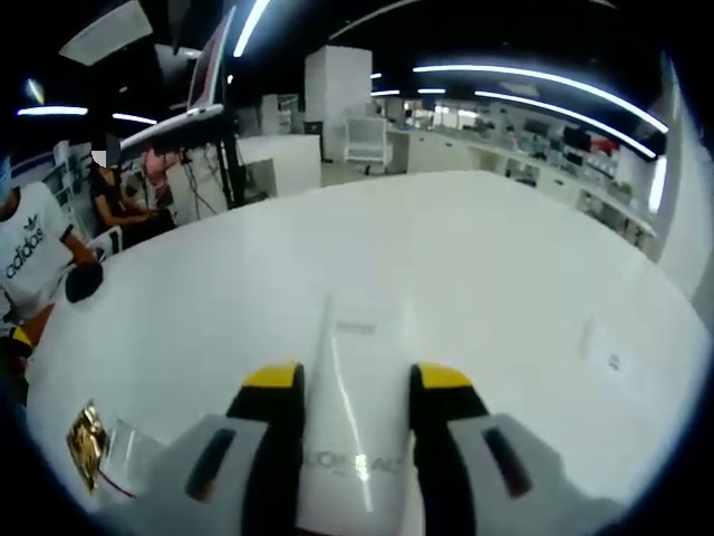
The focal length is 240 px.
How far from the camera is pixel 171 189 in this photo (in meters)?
1.255

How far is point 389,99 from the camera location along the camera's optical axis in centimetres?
418.7

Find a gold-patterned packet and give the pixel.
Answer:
(86, 444)

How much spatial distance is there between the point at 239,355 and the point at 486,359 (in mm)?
156

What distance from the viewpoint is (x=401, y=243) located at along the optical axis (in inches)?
9.36

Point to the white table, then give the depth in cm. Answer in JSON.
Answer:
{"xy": [469, 268], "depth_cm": 20.2}

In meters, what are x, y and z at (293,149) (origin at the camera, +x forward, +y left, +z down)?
(1.598, 0.472, -0.883)

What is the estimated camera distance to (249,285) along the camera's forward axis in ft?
0.604

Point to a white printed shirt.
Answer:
[25,257]

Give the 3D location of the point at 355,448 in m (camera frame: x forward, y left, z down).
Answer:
(0.074, 0.000, 0.076)

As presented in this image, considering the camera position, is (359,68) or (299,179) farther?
(359,68)

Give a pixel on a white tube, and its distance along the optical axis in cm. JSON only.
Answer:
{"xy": [348, 430], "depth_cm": 8.3}

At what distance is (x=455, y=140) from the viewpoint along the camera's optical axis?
2016mm

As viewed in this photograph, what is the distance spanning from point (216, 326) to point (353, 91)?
192.17 inches

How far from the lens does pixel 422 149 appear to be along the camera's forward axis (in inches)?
92.84

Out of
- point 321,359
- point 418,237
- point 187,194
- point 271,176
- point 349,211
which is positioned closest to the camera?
point 321,359

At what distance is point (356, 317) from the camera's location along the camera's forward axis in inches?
5.76

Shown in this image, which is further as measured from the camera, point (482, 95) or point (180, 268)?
point (482, 95)

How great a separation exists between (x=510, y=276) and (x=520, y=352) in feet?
0.301

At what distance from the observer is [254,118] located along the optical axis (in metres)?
4.135

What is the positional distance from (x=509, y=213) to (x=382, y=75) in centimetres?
559.6
